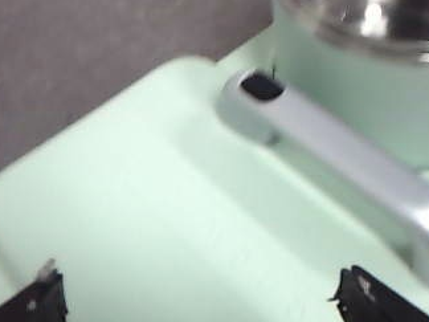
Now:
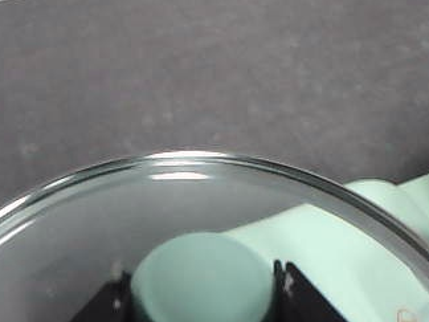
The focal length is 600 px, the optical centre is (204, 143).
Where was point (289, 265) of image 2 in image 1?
moved
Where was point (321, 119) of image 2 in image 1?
[148, 41]
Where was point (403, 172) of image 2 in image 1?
hidden
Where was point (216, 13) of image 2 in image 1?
out of view
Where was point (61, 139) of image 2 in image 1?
out of view
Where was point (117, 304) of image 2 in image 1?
on the gripper
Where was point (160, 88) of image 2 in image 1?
out of view
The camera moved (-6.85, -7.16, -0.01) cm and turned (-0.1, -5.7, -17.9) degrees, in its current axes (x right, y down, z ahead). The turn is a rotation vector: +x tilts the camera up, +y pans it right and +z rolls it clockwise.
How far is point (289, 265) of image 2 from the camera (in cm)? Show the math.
Same point in image 1: it moved, so can't triangulate
Estimated depth: about 11.7 cm
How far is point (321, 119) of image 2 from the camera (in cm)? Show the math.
Same point in image 1: (148, 41)
Lens distortion: small
Corrected for the turn = (148, 41) rotated by (0.1, 5.7, 17.9) degrees = (241, 37)
Parallax in y = 37 - 119 = -82 px
Pixels from centre = 37 - 143 = -106 px
Depth = (focal length * move down - pixels from centre * move ahead) / parallax = (600 * (-7.16) - (-106) * (-0.01)) / (-82) = (-4296 - 1.06) / (-82) = -4297.06 / (-82) = 52.4 cm
